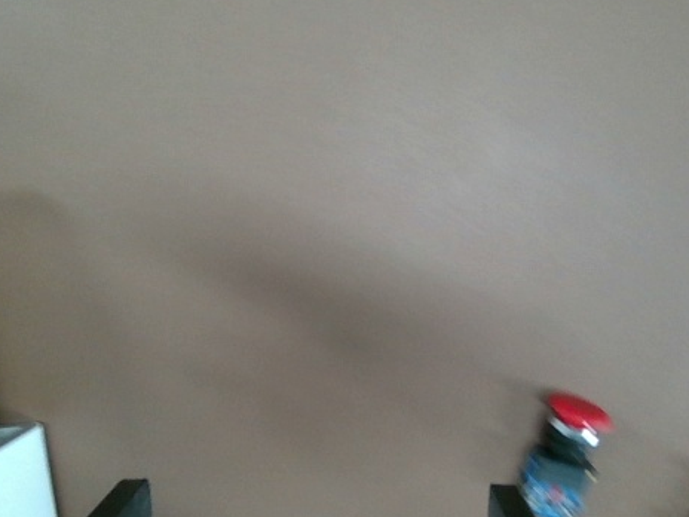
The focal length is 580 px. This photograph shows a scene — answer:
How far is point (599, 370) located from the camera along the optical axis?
1.209 feet

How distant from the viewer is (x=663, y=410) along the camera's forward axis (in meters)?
0.367

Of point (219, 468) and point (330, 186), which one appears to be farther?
point (219, 468)

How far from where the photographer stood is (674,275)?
1.175ft

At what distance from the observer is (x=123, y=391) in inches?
15.94

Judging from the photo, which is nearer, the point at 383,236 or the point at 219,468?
the point at 383,236

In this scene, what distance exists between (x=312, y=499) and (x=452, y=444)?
107mm

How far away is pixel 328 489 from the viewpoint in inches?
15.62

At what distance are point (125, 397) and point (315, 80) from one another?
0.253 metres

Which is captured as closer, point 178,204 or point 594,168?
point 594,168

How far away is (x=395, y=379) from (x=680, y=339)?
187mm

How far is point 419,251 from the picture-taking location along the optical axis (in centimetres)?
37.4

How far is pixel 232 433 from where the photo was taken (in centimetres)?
40.0

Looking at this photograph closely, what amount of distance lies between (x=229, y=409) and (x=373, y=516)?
0.415 ft

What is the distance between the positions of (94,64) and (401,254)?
0.772 ft

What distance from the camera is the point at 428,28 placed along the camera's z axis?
1.181ft

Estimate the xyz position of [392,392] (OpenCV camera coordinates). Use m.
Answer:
(0.033, 0.091, 0.385)

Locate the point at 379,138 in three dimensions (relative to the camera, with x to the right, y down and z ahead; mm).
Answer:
(22, -76, 370)

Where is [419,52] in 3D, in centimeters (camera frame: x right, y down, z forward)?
(4.7, -12.8, 36.2)

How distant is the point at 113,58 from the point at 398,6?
0.186 metres

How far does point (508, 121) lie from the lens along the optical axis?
14.18 inches
